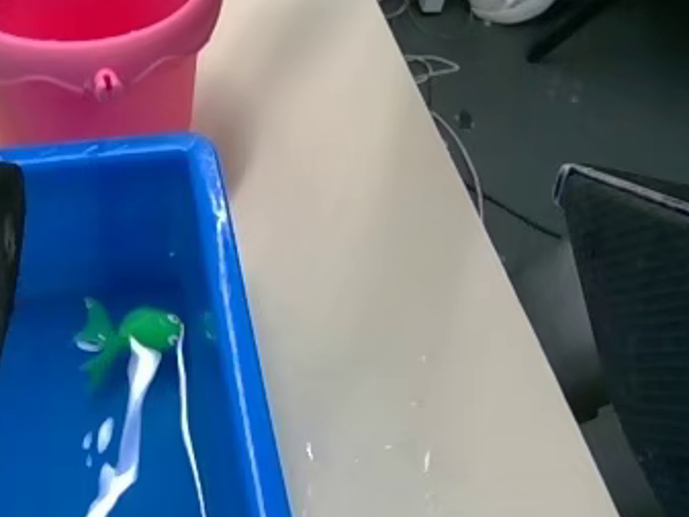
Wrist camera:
Operator: I want the one farther from the camera, point (189,135) or point (403,164). Tell me briefly.
Robot: I think point (403,164).
Operator: Less than 20 cm between the lens and point (150,131)?
Robot: No
Operator: From where this photo was taken, how far away is point (463,464)? Tell me briefly.
Robot: Maybe 29.6 cm.
